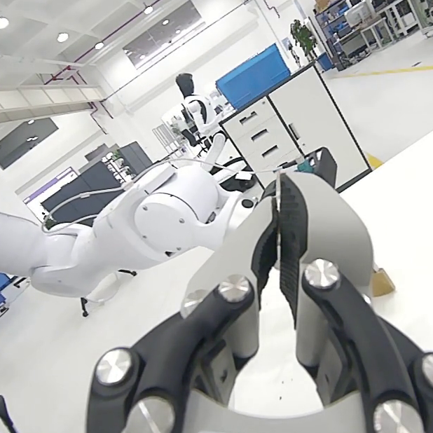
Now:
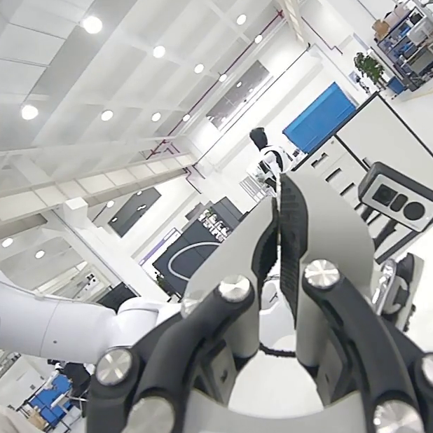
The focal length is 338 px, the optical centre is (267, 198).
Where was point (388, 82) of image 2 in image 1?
[318, 56]
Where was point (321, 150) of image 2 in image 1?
[251, 108]
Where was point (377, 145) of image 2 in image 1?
[304, 114]
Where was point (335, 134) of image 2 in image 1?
[267, 96]
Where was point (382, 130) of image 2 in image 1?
[311, 100]
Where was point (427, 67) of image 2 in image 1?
[356, 51]
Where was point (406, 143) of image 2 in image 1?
[326, 116]
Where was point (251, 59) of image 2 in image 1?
out of view
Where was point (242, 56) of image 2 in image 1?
out of view
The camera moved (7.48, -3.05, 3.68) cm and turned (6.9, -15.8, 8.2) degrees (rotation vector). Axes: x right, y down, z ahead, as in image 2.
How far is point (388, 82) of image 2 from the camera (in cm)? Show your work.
Match in image 1: (318, 56)
Lens distortion: small
Corrected for the turn = (318, 56) rotated by (-6.9, 15.8, -8.2) degrees = (396, 81)
Parallax in x = 396 - 388 = 8 px, too small to triangulate
Depth by eye ≈ 582.0 cm
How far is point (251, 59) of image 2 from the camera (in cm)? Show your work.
Match in image 1: out of view, so can't triangulate
Depth by eye ≈ 617.3 cm
